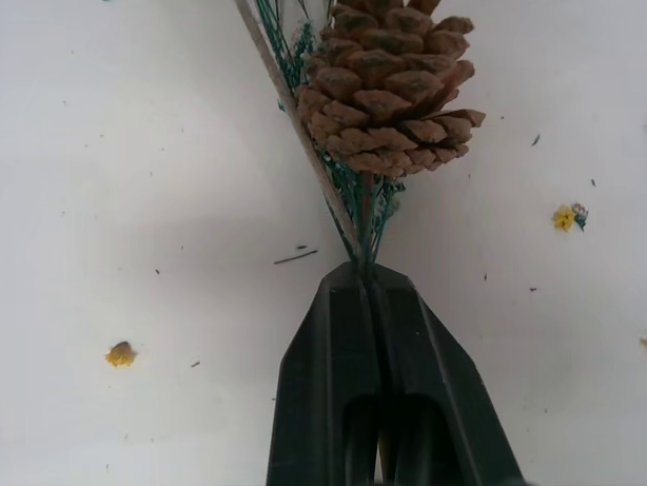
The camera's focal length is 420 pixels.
What depth does the camera see the sparse sprig seen at (367, 213) at? No need to be exact. Reply in plain English.
From the viewpoint of this photo, the sparse sprig seen at (367, 213) is 99 mm away.
Judging from the image, how far is point (149, 33) from the sparse sprig seen at (367, 213)? No need to be exact. Reply in plain English.
From point (149, 33) to the sparse sprig seen at (367, 213) it is 78 mm.
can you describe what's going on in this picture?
a dark gripper reaches in from the bottom over a white surface, with a pine cone and some green sprigs in front of it. small dark bits and a few little yellow flower pieces are scattered around.
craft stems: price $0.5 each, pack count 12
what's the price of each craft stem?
each craft stem costs $0.5.
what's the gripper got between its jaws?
a bunch of thin stems
Where along the depth axis is point (83, 261), counting from the camera? No need to be exact. Reply in plain English.
The z-distance from the camera to point (83, 261) is 111 mm.
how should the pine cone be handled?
hold it gently by its stem so the scales don't get crushed or snapped off.
between point (149, 33) and point (344, 107) which is further from camera
Reply in plain English.
Out of point (149, 33) and point (344, 107), the one further from the camera is point (149, 33).
